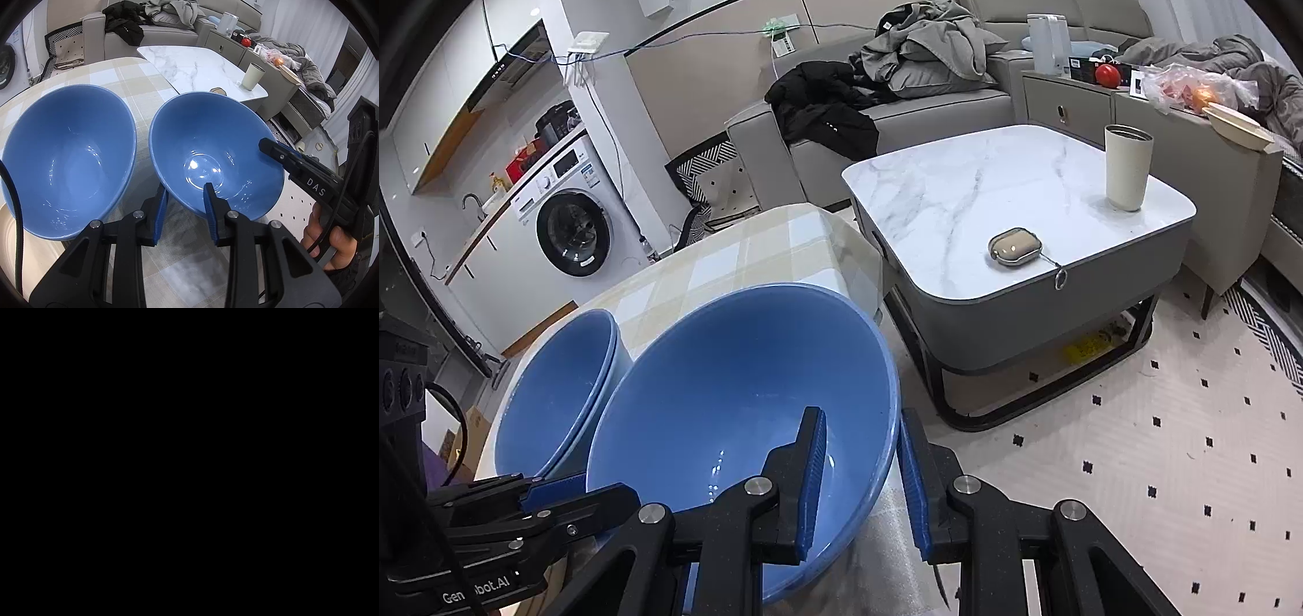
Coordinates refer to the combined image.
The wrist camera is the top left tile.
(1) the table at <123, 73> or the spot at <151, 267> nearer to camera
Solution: spot at <151, 267>
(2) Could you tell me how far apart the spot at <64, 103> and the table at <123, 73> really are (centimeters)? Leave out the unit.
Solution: 26.2
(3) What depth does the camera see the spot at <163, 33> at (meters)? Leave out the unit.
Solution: 1.189
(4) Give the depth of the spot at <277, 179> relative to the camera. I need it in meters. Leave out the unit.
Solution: 0.159
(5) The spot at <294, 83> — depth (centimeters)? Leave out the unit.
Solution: 87.6
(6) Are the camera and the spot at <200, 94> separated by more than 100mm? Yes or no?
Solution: Yes.
